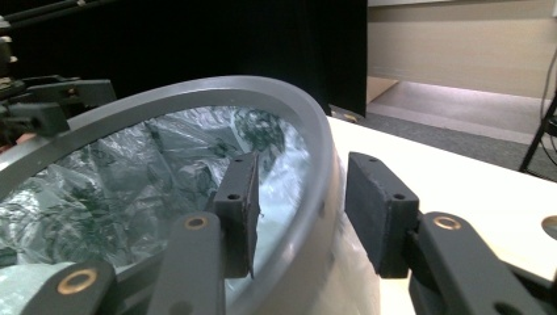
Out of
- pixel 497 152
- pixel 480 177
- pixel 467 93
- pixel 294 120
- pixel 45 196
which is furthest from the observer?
pixel 467 93

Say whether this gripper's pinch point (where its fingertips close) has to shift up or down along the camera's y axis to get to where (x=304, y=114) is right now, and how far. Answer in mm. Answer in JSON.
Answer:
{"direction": "up", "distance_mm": 32}

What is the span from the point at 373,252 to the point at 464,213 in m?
0.42

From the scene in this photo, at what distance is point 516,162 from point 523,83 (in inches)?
14.17

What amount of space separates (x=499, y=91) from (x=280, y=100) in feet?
5.27

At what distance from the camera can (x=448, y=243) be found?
62 mm

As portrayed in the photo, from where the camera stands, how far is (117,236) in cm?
23.8

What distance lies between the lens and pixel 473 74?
4.633 feet

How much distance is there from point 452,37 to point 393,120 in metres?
0.59

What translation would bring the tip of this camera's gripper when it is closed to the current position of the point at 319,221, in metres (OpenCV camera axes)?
(0.005, 0.015, -0.019)

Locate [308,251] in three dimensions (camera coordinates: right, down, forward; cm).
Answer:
(0.9, 2.9, 8.9)

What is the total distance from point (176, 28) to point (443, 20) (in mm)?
1267

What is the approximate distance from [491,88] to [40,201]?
173.8 centimetres

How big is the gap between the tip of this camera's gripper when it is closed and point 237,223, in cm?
4.4

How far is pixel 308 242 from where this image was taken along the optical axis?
8.9 centimetres

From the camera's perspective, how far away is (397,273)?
0.08 m

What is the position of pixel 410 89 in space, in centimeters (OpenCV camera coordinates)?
(99.0, -49.8, 212.2)

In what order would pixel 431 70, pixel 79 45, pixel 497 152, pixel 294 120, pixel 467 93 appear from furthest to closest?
pixel 467 93
pixel 431 70
pixel 497 152
pixel 79 45
pixel 294 120

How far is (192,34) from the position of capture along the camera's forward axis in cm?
133.4

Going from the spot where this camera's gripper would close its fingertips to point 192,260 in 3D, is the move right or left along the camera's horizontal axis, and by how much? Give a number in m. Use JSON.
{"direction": "left", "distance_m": 0.026}

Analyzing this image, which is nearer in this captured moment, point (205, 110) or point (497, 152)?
point (205, 110)

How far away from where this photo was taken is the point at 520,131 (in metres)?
1.47

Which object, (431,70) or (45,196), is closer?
(45,196)

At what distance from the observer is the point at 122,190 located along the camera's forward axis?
9.69 inches

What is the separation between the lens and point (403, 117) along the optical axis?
6.069 ft

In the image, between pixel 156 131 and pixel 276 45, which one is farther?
pixel 276 45

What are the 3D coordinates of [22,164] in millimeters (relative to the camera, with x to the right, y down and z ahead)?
(-191, 6, 213)
